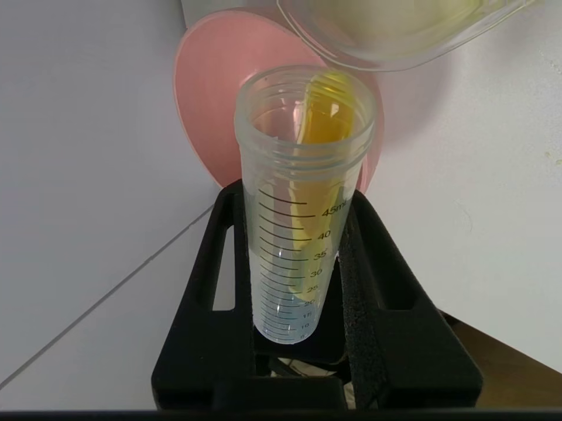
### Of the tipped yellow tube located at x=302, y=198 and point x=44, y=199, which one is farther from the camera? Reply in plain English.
Point x=44, y=199 is deeper.

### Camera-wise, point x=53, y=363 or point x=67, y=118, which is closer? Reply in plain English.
Point x=67, y=118, by the look of it.

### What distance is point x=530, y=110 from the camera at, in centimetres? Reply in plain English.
20.8 cm, roughly.

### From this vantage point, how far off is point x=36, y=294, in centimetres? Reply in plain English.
29.8 cm.

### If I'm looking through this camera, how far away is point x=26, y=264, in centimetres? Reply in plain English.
Close to 28.1 cm.

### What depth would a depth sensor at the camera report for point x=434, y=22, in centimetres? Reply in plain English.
Close to 21.0 cm.

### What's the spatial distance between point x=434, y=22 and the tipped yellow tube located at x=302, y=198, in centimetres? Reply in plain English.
Best guess: 16.9 cm.

